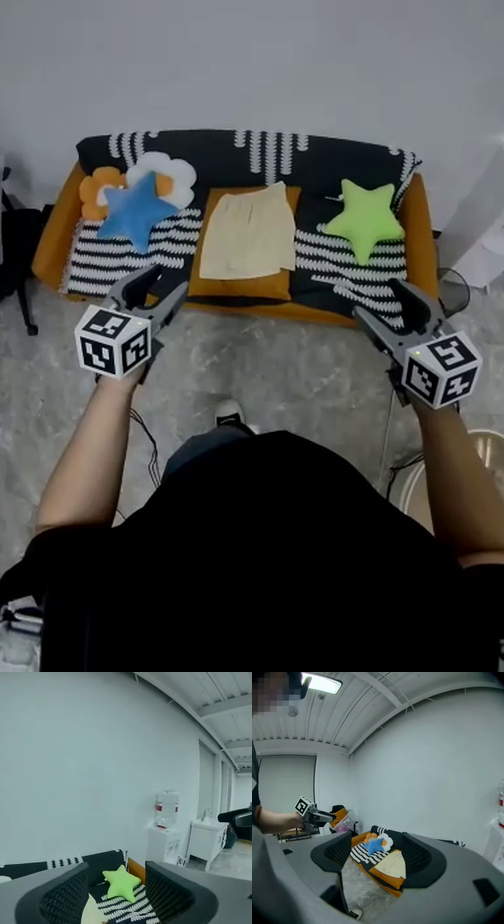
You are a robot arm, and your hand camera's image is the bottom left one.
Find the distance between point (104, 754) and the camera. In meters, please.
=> 1.127
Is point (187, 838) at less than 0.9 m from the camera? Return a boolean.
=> False
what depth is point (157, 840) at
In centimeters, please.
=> 136.8
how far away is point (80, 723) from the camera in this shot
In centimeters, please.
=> 98.1
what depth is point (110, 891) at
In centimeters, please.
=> 84.7
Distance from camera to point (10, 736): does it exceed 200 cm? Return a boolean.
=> False
